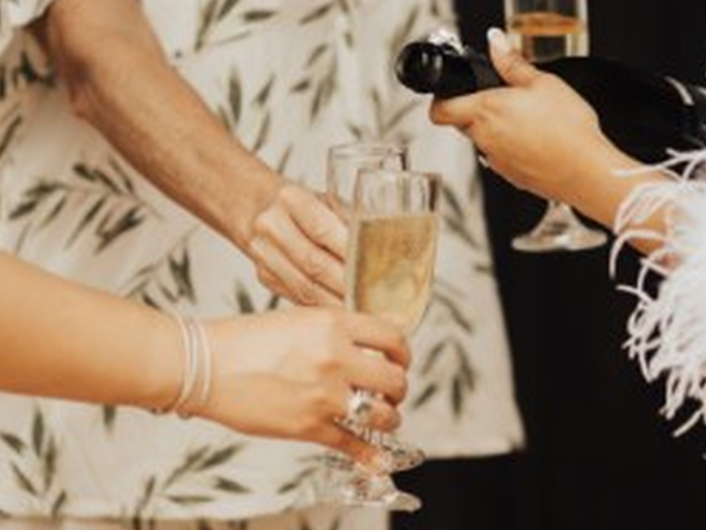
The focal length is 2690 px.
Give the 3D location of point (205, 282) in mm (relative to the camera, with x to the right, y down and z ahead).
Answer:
(-167, 19, 3079)

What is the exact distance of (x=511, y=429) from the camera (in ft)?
10.9

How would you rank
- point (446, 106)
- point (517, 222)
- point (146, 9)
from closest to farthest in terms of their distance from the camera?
point (446, 106) → point (146, 9) → point (517, 222)

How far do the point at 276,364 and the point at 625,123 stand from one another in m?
0.54

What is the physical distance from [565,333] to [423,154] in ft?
4.42

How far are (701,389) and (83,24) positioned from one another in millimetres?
950

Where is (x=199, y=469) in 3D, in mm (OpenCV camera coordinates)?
(-170, 227, 3037)

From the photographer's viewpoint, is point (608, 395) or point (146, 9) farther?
point (608, 395)

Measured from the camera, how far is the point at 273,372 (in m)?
2.22

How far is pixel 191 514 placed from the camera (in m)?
3.02

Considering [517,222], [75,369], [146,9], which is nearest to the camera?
[75,369]

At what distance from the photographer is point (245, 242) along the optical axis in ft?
9.05

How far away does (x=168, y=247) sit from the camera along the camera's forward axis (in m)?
3.07

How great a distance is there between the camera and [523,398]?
4.59m

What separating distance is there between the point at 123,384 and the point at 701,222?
1.64 ft

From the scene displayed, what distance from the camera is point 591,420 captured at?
4.62 metres

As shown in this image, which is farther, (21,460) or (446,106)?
(21,460)

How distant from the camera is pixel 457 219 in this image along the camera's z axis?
130 inches

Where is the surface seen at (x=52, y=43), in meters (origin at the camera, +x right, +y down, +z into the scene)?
(-0.33, -0.24, 2.97)

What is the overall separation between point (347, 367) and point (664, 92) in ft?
1.58

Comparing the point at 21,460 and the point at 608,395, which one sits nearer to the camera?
the point at 21,460

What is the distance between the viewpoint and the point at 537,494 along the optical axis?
4608mm

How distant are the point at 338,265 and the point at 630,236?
447mm
